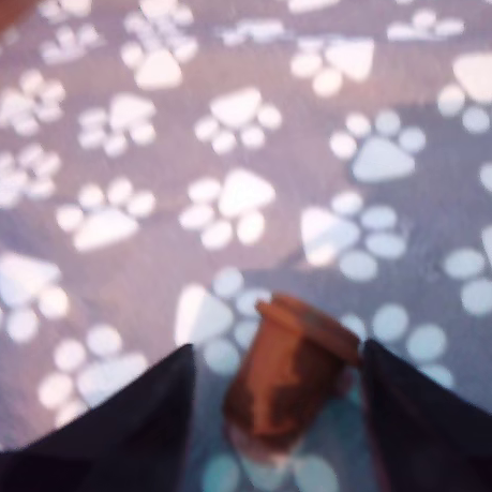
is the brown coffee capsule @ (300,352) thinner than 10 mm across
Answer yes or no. no
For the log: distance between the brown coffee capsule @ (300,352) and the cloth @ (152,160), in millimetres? 104
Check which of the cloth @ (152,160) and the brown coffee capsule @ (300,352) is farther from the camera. cloth
